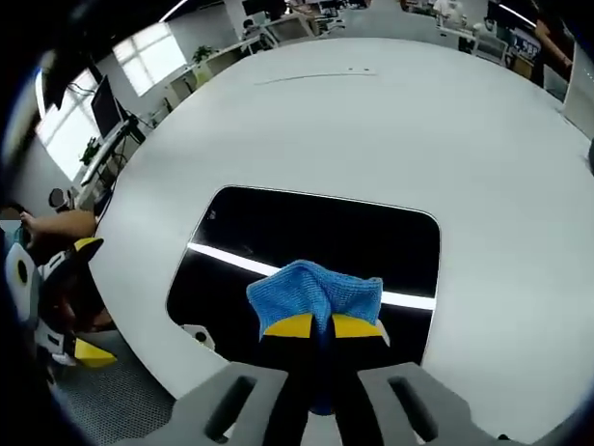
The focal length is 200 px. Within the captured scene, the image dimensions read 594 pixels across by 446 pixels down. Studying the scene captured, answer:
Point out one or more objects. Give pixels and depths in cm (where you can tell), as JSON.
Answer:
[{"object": "white worktop", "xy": [396, 116], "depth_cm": 22.7}, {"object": "mirror", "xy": [310, 251]}, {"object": "blue cleaning cloth", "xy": [314, 291], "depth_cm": 11.2}]

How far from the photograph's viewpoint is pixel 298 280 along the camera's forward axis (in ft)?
0.396

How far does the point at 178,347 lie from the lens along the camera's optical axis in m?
0.149

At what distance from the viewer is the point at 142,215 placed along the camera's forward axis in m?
0.276

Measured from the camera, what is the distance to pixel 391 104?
0.246 metres

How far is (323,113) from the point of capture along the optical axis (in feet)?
0.873

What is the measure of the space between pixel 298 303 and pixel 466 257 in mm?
138

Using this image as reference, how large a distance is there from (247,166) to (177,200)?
117 mm

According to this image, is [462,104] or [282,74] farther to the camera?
[282,74]

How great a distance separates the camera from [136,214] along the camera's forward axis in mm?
286

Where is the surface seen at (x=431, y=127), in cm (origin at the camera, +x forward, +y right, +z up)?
(20.2, 17.4, 12.6)

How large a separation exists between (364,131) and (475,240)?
0.176 metres

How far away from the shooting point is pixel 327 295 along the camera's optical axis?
0.109 meters

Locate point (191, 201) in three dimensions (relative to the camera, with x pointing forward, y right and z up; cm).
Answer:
(24.5, -14.1, 2.9)

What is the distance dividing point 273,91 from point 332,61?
0.215 meters

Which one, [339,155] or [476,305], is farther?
[339,155]

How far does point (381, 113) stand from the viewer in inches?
9.33
